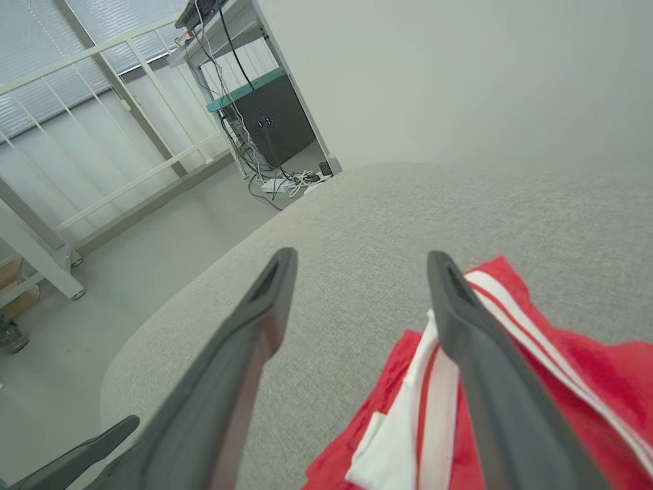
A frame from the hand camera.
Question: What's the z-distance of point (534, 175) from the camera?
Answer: Point (534, 175) sits about 33.1 cm away.

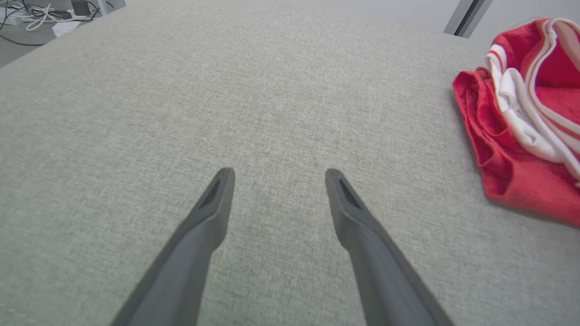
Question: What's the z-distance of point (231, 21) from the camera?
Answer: Point (231, 21) sits about 27.5 cm away.

